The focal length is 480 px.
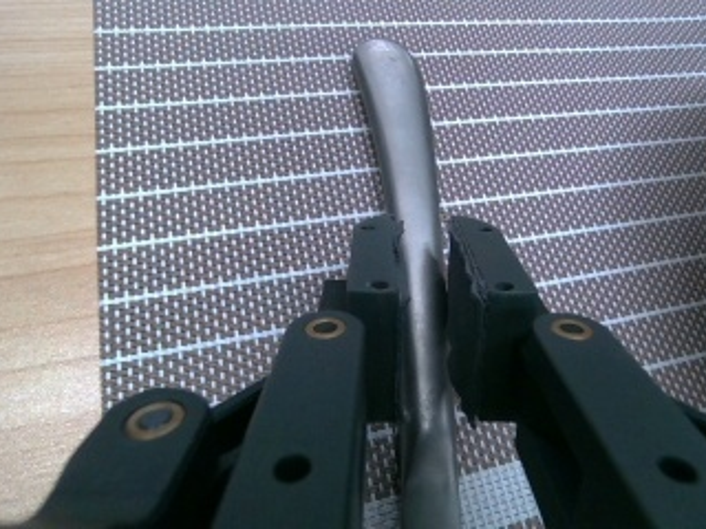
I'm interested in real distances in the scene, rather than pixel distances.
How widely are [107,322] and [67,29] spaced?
0.272 feet

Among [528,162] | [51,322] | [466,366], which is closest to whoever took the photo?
[466,366]

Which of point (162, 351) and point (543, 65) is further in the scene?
point (543, 65)

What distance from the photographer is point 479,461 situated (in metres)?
0.099

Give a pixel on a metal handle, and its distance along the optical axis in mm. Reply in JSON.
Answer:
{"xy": [409, 188], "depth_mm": 104}

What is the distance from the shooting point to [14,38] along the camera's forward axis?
0.129m

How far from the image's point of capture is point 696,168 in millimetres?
138

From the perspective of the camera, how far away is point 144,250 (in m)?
0.110

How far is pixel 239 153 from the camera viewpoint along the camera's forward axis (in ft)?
0.402

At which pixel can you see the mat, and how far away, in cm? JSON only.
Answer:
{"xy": [221, 166], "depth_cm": 12.1}

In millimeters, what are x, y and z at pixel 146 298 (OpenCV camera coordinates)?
(-44, 7, 106)

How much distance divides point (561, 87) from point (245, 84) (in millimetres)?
95

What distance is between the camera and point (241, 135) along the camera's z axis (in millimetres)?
125

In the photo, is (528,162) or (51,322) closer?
(51,322)

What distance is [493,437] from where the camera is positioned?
0.099 meters

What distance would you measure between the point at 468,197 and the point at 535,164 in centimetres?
2.4

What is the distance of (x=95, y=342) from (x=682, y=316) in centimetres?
14.0

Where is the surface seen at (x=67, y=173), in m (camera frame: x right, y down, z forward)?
(-0.066, -0.021, 0.116)

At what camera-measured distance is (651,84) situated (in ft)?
0.491
